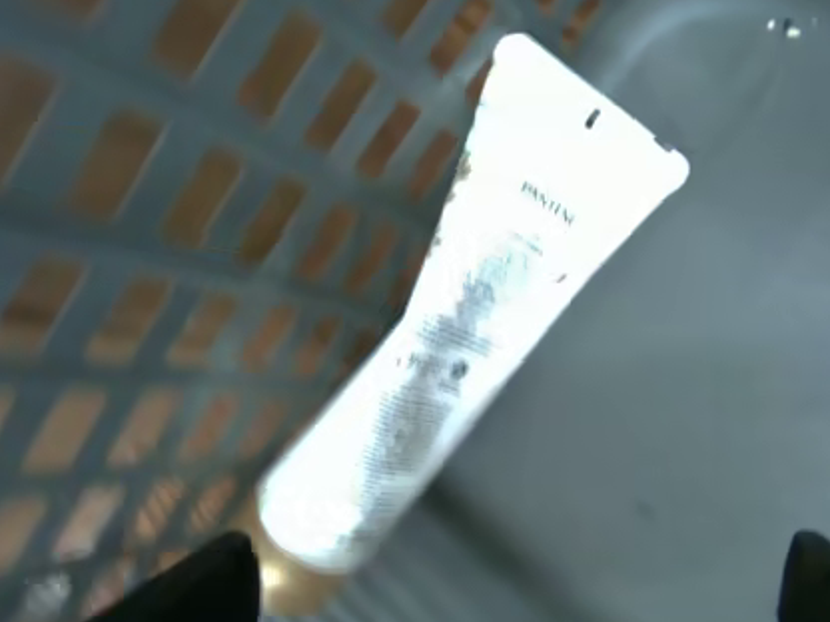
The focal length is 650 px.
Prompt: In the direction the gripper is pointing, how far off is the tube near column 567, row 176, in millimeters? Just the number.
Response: 138

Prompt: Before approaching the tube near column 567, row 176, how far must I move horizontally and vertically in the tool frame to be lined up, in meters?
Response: right by 0.019, up by 0.028

